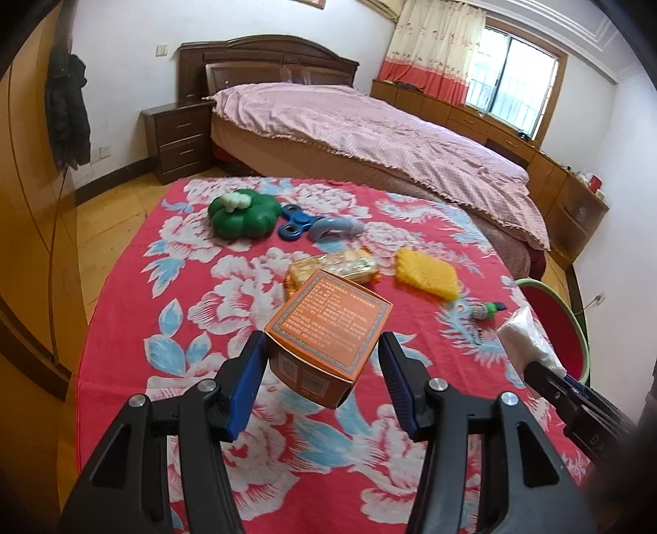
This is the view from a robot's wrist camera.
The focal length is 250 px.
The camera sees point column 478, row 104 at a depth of 2404mm.
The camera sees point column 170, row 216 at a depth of 302mm.
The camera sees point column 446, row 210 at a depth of 452mm.
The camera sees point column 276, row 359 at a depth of 112mm.
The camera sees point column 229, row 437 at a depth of 62mm.
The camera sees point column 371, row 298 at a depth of 123mm.
